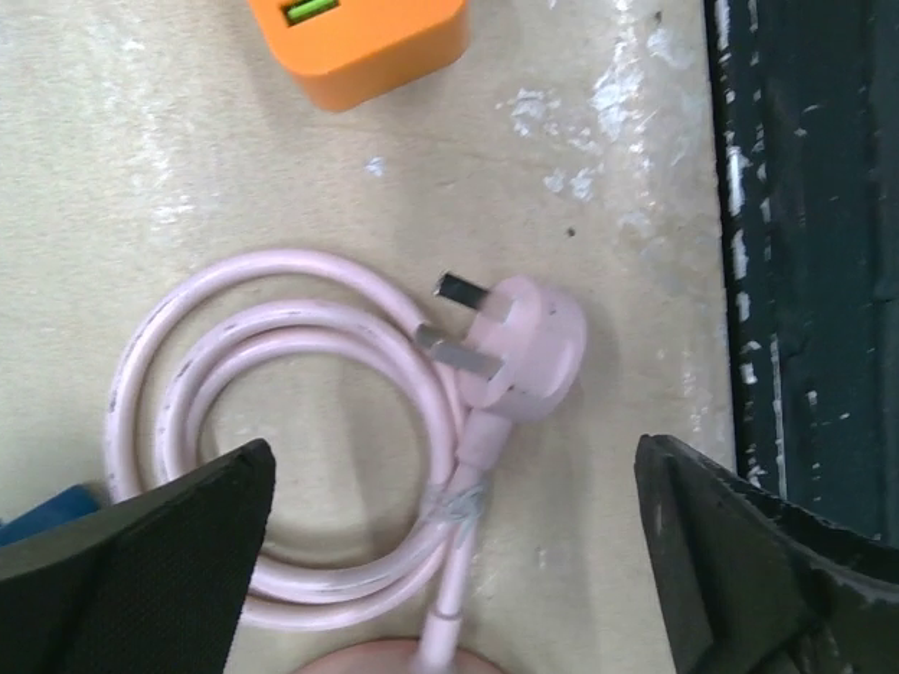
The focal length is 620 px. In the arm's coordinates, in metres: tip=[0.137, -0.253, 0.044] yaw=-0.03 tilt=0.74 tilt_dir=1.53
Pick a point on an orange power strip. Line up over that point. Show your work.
Orange power strip: at (359, 43)
Going straight down, the gripper lands at: (466, 431)
Offset right in the image ≈ -0.024 m
Offset up in the image ≈ 0.093 m
Image right, in the arm's axes = (cos(yaw), sin(yaw)) = (cos(-0.03), sin(-0.03)) = (1.000, -0.030)
Image up, in the arm's axes = (-sin(yaw), cos(yaw)) = (0.030, 1.000)
Move = offset right · image right + offset up · image up = -0.024 · (1.000, -0.030) + 0.093 · (0.030, 1.000) = (-0.021, 0.094) m
Goal = tip + move = (0.137, -0.253) + (-0.021, 0.094) = (0.116, -0.159) m
Length of the move = √((-0.021)² + 0.094²) = 0.096 m
Lined up to begin with (within 0.02 m)? 0.096 ≥ 0.02, so no
